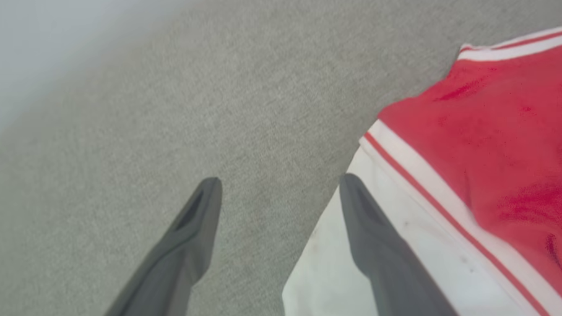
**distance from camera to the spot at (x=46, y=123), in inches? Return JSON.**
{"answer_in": 11.2}

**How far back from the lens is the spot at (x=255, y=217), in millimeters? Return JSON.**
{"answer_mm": 193}

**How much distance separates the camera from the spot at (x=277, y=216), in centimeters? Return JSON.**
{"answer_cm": 18.9}

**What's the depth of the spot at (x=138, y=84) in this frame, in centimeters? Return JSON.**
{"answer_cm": 26.2}

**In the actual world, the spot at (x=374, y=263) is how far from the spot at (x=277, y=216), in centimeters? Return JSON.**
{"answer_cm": 11.7}

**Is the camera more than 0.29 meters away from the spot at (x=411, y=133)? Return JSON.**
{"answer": false}

